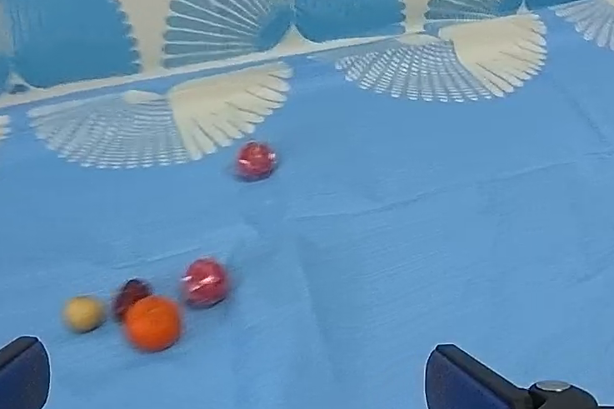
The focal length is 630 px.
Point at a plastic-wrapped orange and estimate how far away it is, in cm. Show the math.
Location: (152, 321)
Opposite edges: (126, 333), (179, 315)
Size in the image = √((179 - 126)² + (333 - 315)²) = 56 px
Actual size ≈ 3.7 cm
Depth = focal length · actual size / size in the image = 630 · 3.7 / 56 = 41.6 cm
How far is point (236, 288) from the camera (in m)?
0.433
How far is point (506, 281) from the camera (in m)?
0.403
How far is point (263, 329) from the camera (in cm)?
40.1
